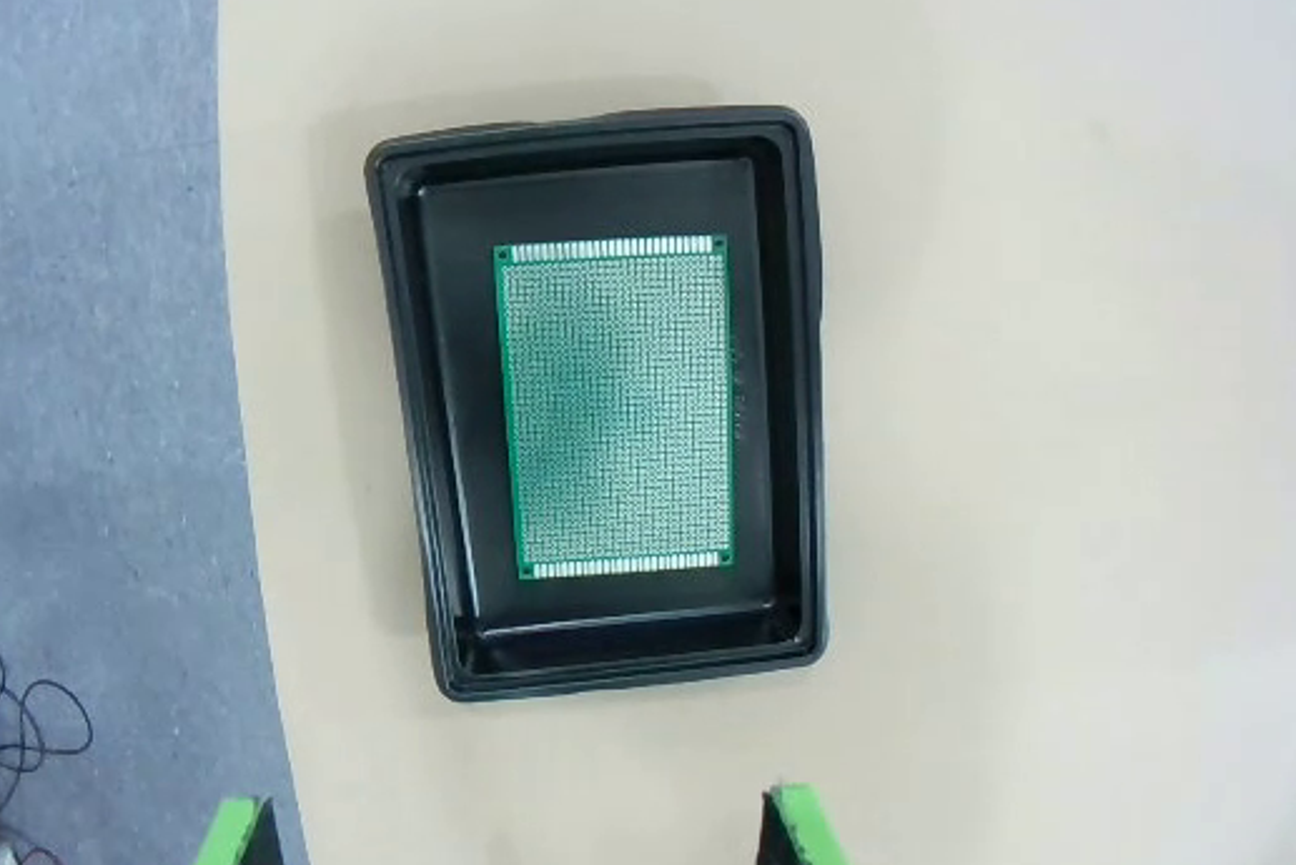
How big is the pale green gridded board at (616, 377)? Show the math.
Real span ≈ 11.9 cm
Opposite edges: (609, 241), (628, 572)
Apparent span = √((628 − 609)² + (572 − 241)²) = 332 px
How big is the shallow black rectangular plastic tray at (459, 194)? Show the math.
Real span ≈ 18.9 cm
Opposite edges: (585, 122), (640, 684)
Apparent span = √((640 − 585)² + (684 − 122)²) = 565 px
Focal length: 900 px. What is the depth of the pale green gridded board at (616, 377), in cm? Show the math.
Depth = focal length × real span / apparent span = 900 × 11.9 / 332 = 32.3 cm
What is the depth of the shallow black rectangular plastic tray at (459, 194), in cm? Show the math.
Depth = focal length × real span / apparent span = 900 × 18.9 / 565 = 30.1 cm
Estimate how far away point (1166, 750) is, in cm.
35.9
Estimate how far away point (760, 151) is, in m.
0.267
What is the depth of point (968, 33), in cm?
26.6
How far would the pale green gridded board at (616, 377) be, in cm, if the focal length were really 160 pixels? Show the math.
Depth = focal length × real span / apparent span = 160 × 11.9 / 332 = 5.7 cm
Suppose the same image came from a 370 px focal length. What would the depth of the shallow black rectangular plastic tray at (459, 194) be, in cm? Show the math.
Depth = focal length × real span / apparent span = 370 × 18.9 / 565 = 12.4 cm
